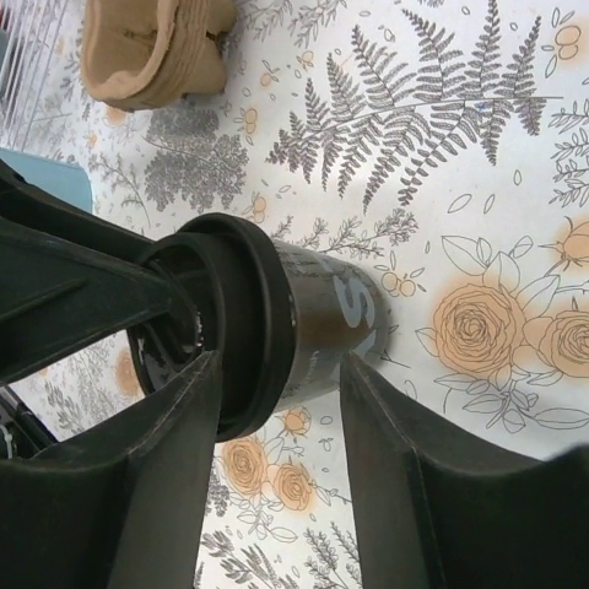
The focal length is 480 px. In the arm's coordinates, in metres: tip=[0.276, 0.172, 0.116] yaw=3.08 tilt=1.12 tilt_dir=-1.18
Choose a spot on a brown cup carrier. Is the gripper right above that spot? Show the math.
Brown cup carrier: at (173, 61)
Where the gripper would land: (431, 351)
Gap right in the picture ≈ -0.123 m
Gap up in the picture ≈ 0.165 m
Picture right, in the arm's axes = (cos(yaw), sin(yaw)) = (cos(3.08), sin(3.08)) = (-0.998, 0.062)
Picture up, in the arm's axes = (-sin(yaw), cos(yaw)) = (-0.062, -0.998)
Move = gap right * picture right + gap up * picture up = -0.123 * (-0.998, 0.062) + 0.165 * (-0.062, -0.998) = (0.113, -0.172) m
Target = tip + move = (0.276, 0.172) + (0.113, -0.172) = (0.389, 0.000) m
Length of the move = sqrt(0.113^2 + (-0.172)^2) = 0.206 m
Lined up (within 0.02 m)? 0.206 >= 0.02, so no
